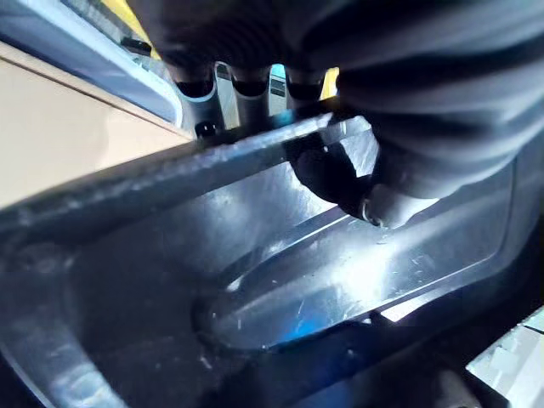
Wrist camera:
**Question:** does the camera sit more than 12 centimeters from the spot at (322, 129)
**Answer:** No

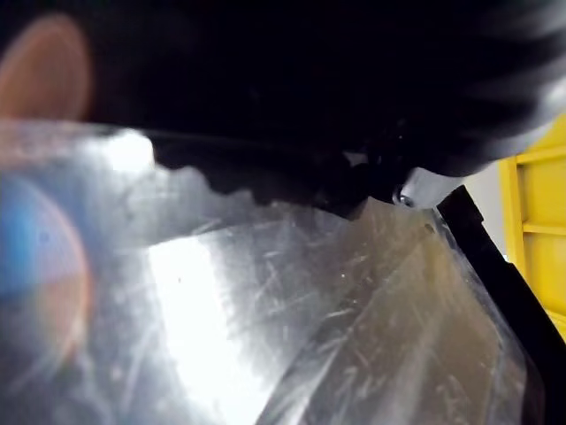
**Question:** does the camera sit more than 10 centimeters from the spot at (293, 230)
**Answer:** No

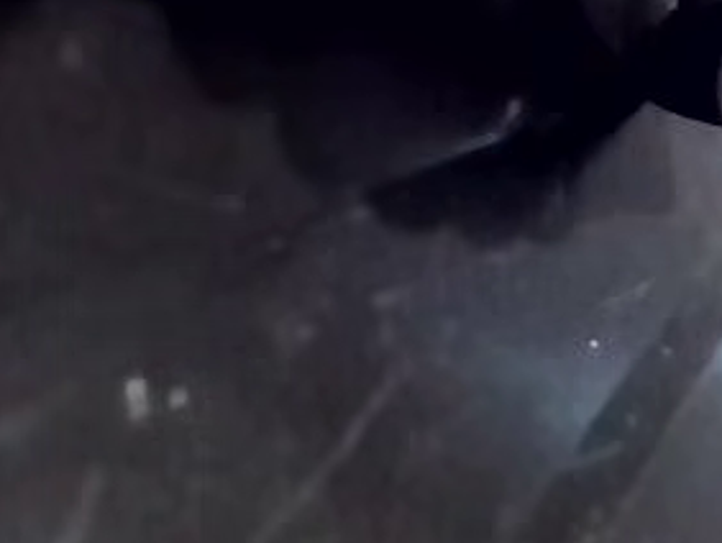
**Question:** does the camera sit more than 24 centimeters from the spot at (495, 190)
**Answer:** No

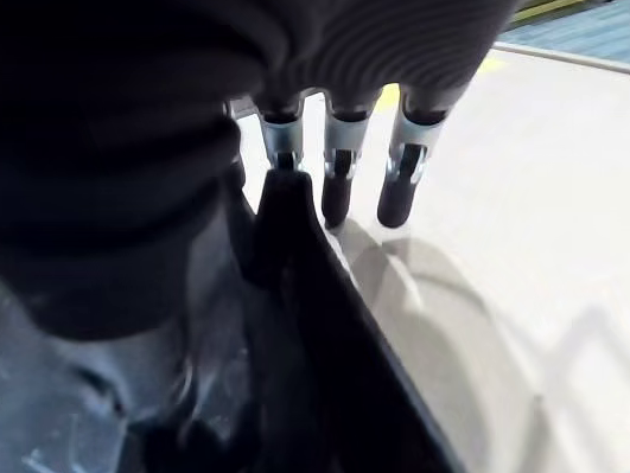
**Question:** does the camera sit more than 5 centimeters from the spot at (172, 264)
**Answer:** Yes

